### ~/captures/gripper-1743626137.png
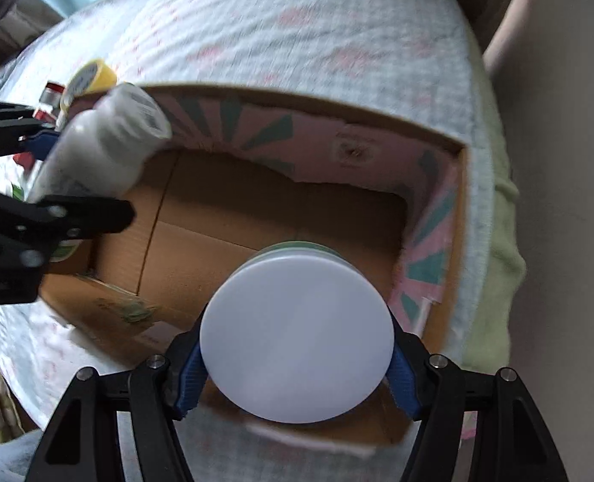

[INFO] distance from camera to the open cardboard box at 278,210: 213 mm
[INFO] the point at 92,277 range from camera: 214 mm
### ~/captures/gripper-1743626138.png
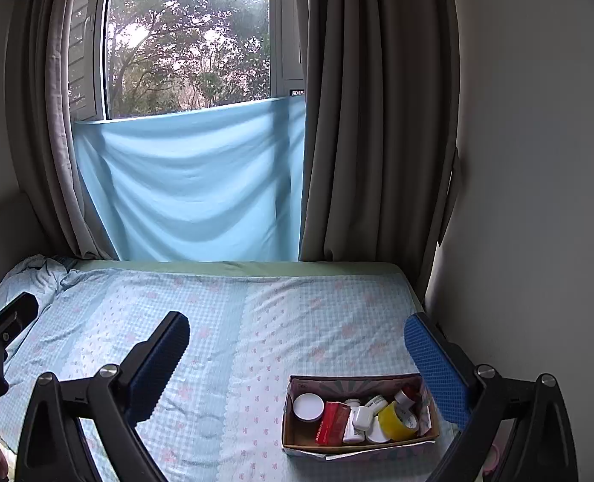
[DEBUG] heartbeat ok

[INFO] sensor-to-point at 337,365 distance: 637 mm
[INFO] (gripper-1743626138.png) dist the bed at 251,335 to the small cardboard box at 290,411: 301 mm
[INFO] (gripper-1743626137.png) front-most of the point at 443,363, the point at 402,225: The point at 443,363
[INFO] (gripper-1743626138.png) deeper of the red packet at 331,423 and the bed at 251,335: The bed
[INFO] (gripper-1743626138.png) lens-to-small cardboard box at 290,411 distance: 473 mm
